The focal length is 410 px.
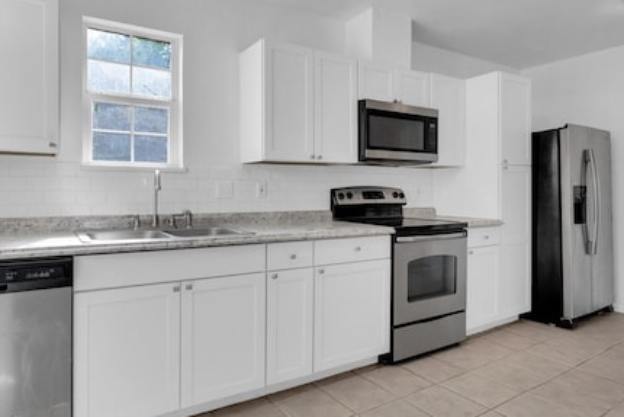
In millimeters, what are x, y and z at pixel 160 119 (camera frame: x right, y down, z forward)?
(-1029, -598, 2655)

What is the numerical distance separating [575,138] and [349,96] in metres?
2.19

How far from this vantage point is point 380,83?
323 centimetres

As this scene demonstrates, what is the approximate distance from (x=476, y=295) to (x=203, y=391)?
2.38 metres

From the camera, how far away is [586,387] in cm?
272

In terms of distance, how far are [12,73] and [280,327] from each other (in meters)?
1.90

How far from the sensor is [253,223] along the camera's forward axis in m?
2.96

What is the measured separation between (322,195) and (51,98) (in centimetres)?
206

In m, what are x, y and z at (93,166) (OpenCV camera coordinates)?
(-1.32, -0.25, 2.33)

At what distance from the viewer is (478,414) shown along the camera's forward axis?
7.63ft

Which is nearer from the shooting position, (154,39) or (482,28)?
(154,39)

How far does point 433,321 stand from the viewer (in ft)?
10.1

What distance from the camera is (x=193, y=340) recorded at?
2.02 metres

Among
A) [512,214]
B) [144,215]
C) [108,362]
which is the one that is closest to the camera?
[108,362]

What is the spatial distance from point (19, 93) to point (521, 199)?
3913 millimetres

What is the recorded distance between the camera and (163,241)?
189 cm

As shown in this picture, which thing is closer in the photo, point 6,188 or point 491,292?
point 6,188

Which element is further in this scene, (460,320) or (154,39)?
(460,320)

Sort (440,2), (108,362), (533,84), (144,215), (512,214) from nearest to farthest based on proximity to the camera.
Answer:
1. (108,362)
2. (144,215)
3. (440,2)
4. (512,214)
5. (533,84)

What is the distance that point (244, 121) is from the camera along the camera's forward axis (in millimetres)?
2875

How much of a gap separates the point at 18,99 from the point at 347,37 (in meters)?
2.57

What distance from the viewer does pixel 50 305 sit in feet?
5.33

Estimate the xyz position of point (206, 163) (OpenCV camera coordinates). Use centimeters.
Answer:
(-74, -31, 278)
